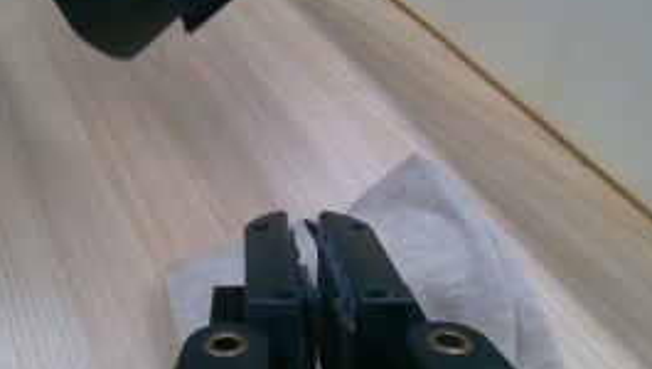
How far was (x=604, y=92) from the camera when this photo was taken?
182 millimetres

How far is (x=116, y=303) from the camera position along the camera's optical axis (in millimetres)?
159

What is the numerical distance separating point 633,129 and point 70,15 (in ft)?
0.536

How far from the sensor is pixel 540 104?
0.209 metres

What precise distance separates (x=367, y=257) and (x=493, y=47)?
6.44 inches

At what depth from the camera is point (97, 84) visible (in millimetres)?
226

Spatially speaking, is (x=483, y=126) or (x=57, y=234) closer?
(x=57, y=234)

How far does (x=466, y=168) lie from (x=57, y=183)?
0.492 ft

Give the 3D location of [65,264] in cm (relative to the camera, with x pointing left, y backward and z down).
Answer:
(8.7, -16.7, 2.6)

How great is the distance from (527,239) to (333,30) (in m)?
0.130

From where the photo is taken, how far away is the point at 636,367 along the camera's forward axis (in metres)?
0.154

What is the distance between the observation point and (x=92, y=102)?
8.63 inches

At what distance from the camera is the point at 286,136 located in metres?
0.208

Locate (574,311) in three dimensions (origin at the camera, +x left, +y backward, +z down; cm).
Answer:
(-7.2, -16.5, 3.8)

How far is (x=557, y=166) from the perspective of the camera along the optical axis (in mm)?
202

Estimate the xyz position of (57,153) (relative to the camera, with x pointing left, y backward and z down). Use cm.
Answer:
(10.5, -19.9, -1.2)

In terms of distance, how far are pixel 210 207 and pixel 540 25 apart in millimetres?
128

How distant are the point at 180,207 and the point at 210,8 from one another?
0.083 metres

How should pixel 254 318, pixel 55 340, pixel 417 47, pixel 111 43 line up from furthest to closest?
pixel 417 47, pixel 55 340, pixel 111 43, pixel 254 318

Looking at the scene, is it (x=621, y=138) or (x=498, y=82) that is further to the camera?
(x=498, y=82)

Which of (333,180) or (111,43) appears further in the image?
(333,180)

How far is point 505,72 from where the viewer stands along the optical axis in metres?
0.218

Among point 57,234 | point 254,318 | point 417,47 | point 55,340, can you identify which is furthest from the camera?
point 417,47
